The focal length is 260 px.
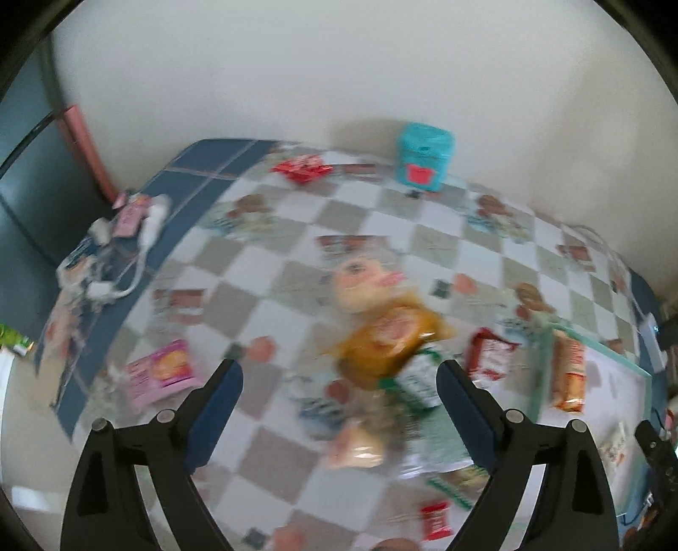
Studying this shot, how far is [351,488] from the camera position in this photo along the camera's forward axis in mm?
187

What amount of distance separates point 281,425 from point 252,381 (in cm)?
5.3

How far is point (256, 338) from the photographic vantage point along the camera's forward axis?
26.6cm

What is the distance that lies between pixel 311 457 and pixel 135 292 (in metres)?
0.331

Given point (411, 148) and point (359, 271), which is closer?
point (359, 271)

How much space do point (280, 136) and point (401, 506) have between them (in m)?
0.637

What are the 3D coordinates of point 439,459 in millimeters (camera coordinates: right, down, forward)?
(81, 135, 166)

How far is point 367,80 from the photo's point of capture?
0.321m

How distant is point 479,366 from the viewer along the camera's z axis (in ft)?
0.708

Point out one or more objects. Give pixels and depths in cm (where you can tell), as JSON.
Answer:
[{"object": "pink packet", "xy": [163, 373], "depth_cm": 21.0}, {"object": "green-white pack", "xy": [418, 382], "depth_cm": 19.5}, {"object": "red wrapper", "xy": [300, 167], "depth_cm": 36.2}, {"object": "orange packet", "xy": [568, 373]}, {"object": "yellow-orange pack", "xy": [390, 338], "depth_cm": 21.5}, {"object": "teal tin", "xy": [423, 156], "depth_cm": 32.1}]

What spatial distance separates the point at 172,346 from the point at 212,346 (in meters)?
0.047

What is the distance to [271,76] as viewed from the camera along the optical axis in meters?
0.361

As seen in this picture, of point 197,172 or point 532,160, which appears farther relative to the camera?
point 197,172

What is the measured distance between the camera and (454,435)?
0.595ft

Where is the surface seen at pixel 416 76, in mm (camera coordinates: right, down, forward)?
(122, -331, 286)

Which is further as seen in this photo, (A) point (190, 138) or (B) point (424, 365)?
(A) point (190, 138)

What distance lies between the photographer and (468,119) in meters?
0.307

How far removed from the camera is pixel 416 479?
18.8 centimetres
